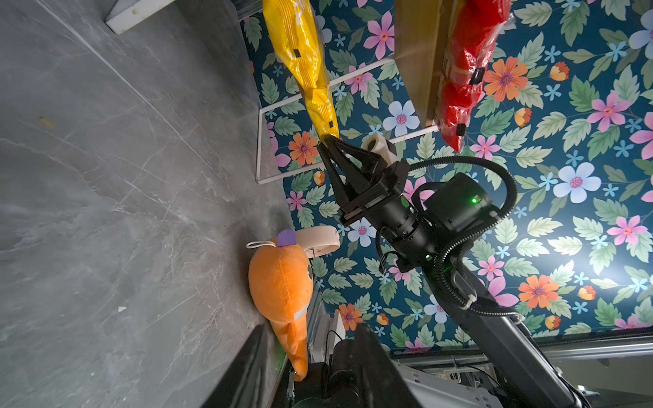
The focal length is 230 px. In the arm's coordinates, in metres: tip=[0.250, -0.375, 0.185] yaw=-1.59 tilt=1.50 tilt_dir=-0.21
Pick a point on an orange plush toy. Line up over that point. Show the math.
Orange plush toy: pixel (280, 278)
Going straight down, the gripper lands at: (27, 388)
Offset right in the picture ≈ 0.138 m
Offset up in the picture ≈ 0.142 m
Picture right, in the arm's axes = (cos(yaw), sin(yaw)) = (cos(-1.59), sin(-1.59)) = (-0.019, -1.000)
Picture up, in the arm's axes = (-sin(yaw), cos(yaw)) = (1.000, -0.019)
Move = offset right × picture right + offset up × picture up = 0.138 × (-0.019, -1.000) + 0.142 × (1.000, -0.019) = (0.139, -0.141) m
New position = tip + move = (0.250, -0.375) + (0.139, -0.141) = (0.389, -0.516) m
Distance to move = √(0.139² + (-0.141)²) = 0.198 m
Lined up before moving (within 0.02 m)? 0.198 ≥ 0.02, so no
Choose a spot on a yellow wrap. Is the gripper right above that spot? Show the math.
Yellow wrap: pixel (298, 46)
Going straight down, the gripper lands at: (27, 388)
Offset right in the picture ≈ -0.076 m (measured in the arm's xy plane; from this camera angle, the point appears right of the landing spot)
Offset up in the picture ≈ 0.212 m
Picture right, in the arm's axes = (cos(yaw), sin(yaw)) = (cos(-1.59), sin(-1.59)) = (-0.019, -1.000)
Picture up, in the arm's axes = (-sin(yaw), cos(yaw)) = (1.000, -0.019)
Move = offset right × picture right + offset up × picture up = -0.076 × (-0.019, -1.000) + 0.212 × (1.000, -0.019) = (0.213, 0.072) m
New position = tip + move = (0.250, -0.375) + (0.213, 0.072) = (0.463, -0.303) m
Distance to move = √(0.213² + 0.072²) = 0.225 m
Lined up (within 0.02 m)? 0.225 ≥ 0.02, so no
